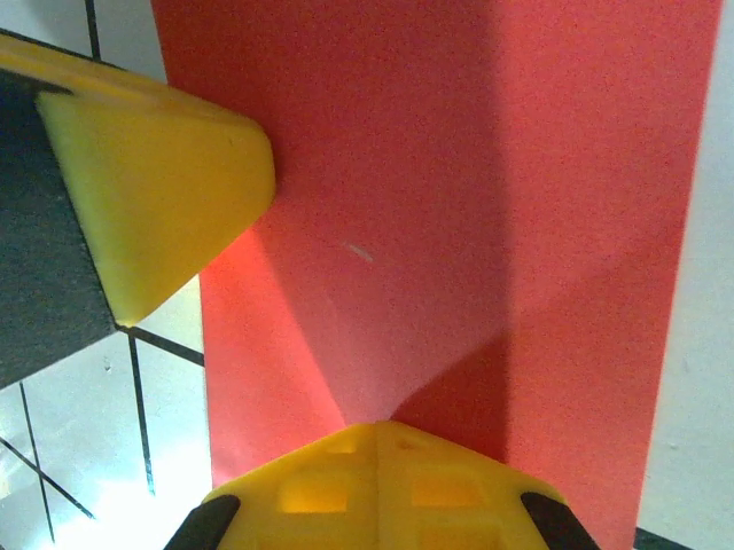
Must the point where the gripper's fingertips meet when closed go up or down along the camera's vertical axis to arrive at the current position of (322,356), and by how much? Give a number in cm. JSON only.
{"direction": "up", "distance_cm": 1.8}

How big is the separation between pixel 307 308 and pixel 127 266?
0.038 meters

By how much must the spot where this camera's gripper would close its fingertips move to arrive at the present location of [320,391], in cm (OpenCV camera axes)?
(-1.2, -1.0, 0.7)

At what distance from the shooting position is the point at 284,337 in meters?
0.102

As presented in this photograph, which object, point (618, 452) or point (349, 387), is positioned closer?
point (618, 452)

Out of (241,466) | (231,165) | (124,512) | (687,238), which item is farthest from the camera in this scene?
(124,512)

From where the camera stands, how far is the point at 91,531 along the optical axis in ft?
0.655

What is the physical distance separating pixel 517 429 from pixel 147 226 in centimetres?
6.8

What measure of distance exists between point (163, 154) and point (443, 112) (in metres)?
0.043

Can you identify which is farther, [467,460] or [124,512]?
[124,512]

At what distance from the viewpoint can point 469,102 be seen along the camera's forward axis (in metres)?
0.068

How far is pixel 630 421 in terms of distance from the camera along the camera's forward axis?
0.217 ft

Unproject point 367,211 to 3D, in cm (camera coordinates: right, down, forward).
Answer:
(0.0, -1.2, 8.3)

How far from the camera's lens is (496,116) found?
0.067m

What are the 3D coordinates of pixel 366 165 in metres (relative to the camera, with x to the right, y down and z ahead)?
(0.000, -0.020, 0.081)

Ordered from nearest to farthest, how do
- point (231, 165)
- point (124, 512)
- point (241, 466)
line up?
point (231, 165) < point (241, 466) < point (124, 512)

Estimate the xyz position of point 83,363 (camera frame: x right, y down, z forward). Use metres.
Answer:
(-0.104, 0.031, 0.165)

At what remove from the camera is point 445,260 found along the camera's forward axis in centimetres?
7.6

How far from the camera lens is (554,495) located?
0.063 m

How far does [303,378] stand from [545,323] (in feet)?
0.181

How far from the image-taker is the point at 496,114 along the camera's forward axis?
67 millimetres

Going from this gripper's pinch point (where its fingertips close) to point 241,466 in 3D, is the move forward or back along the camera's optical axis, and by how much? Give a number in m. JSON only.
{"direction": "forward", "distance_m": 0.031}

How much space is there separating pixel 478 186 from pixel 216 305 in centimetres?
7.3

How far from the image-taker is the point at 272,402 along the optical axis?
0.361 feet

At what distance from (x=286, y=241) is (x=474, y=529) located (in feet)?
0.207

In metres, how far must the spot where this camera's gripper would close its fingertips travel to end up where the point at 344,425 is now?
0.009

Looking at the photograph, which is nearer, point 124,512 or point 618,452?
point 618,452
